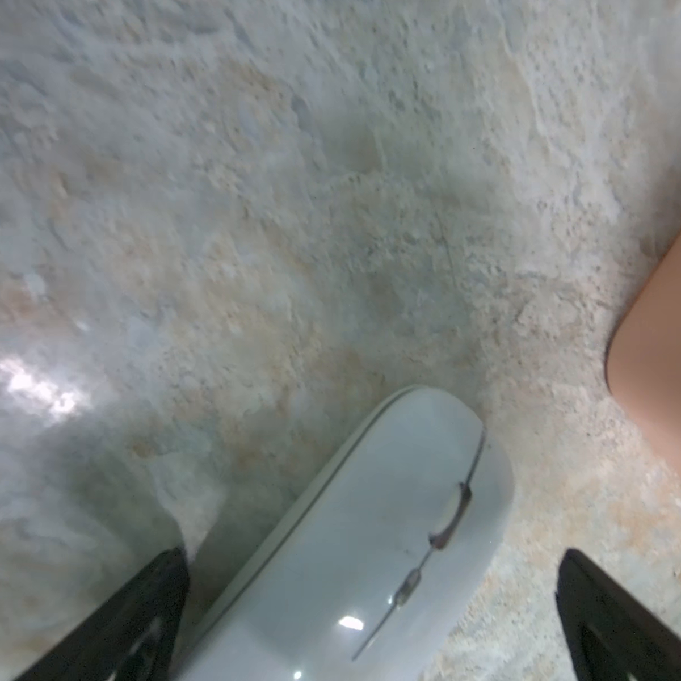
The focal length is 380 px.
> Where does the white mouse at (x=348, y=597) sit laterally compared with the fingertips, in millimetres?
left: 5 mm
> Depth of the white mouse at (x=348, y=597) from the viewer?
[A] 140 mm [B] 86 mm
B
